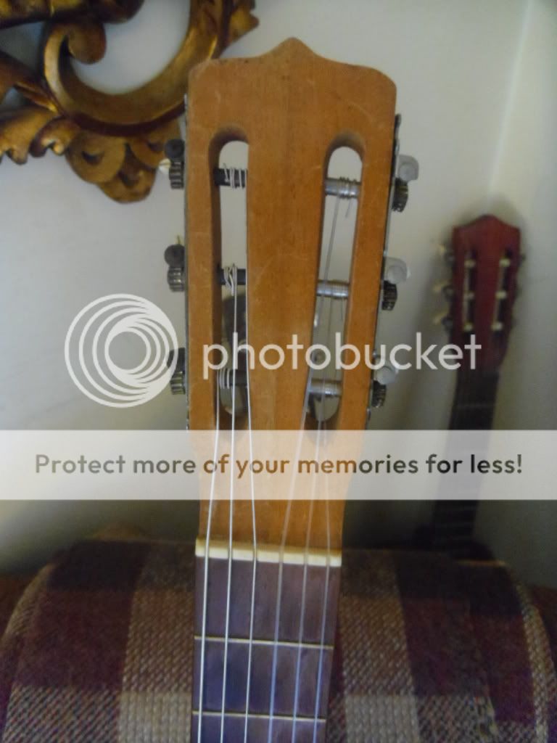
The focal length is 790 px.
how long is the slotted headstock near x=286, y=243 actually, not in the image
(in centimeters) 16.8 centimeters
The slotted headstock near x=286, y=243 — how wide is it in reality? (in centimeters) 6.5 centimeters
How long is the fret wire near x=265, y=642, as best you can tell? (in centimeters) 5.5 centimeters
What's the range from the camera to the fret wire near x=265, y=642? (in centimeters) 30.7 centimeters
